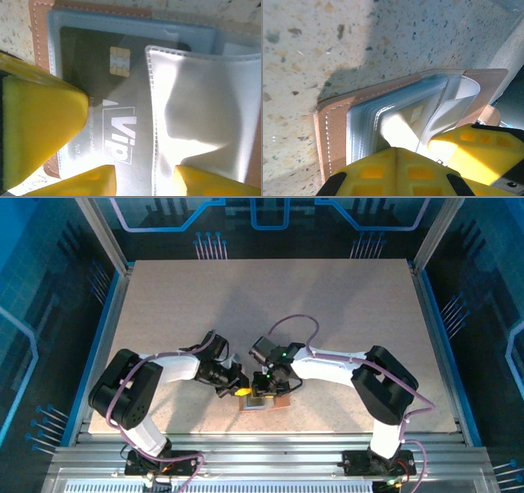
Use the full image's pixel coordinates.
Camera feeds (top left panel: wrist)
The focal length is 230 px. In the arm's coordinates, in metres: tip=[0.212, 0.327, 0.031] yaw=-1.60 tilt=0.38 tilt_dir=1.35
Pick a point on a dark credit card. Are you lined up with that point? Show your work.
Dark credit card: pixel (109, 101)
Spot straight below the gripper: (150, 166)
Error right in the image ≈ -0.018 m
Error up in the image ≈ 0.028 m
Image right, in the arm's axes = (cos(yaw), sin(yaw)) = (cos(-1.60), sin(-1.60)) = (-0.029, -1.000)
Image up, in the arm's axes = (-sin(yaw), cos(yaw)) = (1.000, -0.029)
Move = error right × image right + error up × image up = -0.018 × (-0.029, -1.000) + 0.028 × (1.000, -0.029) = (0.029, 0.017) m
Target = tip + move = (0.212, 0.327) + (0.029, 0.017) = (0.241, 0.344) m
Distance to move = √(0.029² + 0.017²) = 0.034 m
Lined up (within 0.02 m)? 0.034 ≥ 0.02, so no
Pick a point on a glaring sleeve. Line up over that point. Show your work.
Glaring sleeve: pixel (210, 107)
Spot straight below the gripper: (150, 166)
Error right in the image ≈ 0.022 m
Error up in the image ≈ 0.033 m
Image right, in the arm's axes = (cos(yaw), sin(yaw)) = (cos(-1.60), sin(-1.60)) = (-0.029, -1.000)
Image up, in the arm's axes = (-sin(yaw), cos(yaw)) = (1.000, -0.029)
Move = error right × image right + error up × image up = 0.022 × (-0.029, -1.000) + 0.033 × (1.000, -0.029) = (0.032, -0.023) m
Target = tip + move = (0.212, 0.327) + (0.032, -0.023) = (0.244, 0.304) m
Distance to move = √(0.032² + (-0.023)²) = 0.039 m
Lined up before moving (within 0.02 m)? 0.039 ≥ 0.02, so no
